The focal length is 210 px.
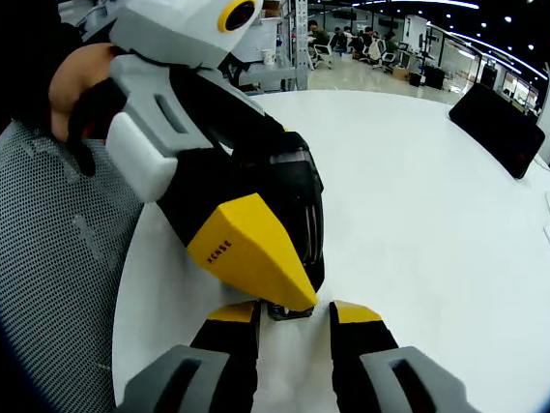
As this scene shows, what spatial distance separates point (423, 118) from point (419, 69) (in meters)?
4.817

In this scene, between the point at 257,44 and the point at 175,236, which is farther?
the point at 257,44

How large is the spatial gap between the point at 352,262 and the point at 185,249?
0.137m

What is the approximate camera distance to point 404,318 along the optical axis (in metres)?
0.104

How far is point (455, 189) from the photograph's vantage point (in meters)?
0.174

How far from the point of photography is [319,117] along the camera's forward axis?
0.299 m

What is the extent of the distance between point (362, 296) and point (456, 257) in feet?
0.327

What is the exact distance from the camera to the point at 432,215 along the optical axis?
0.156 meters

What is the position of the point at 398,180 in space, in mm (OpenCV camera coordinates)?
(132, -28, 191)

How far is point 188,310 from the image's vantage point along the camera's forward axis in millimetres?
127

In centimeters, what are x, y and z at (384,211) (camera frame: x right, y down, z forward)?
(9.8, 0.4, 16.7)

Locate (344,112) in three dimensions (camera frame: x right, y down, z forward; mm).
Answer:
(116, -160, 309)

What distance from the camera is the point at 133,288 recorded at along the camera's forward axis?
0.456ft

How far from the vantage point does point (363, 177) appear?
0.198m

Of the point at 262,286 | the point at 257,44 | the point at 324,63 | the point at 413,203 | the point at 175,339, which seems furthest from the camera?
the point at 324,63

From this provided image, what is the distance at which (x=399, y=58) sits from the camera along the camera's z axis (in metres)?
3.100

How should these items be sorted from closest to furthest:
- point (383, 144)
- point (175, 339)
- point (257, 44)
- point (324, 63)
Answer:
point (175, 339) → point (383, 144) → point (257, 44) → point (324, 63)

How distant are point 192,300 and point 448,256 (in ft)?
0.692

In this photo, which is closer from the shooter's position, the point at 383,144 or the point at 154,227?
the point at 154,227

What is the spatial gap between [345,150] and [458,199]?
15.3cm

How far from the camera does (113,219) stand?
179mm

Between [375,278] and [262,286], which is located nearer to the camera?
[262,286]

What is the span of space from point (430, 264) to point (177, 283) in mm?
204
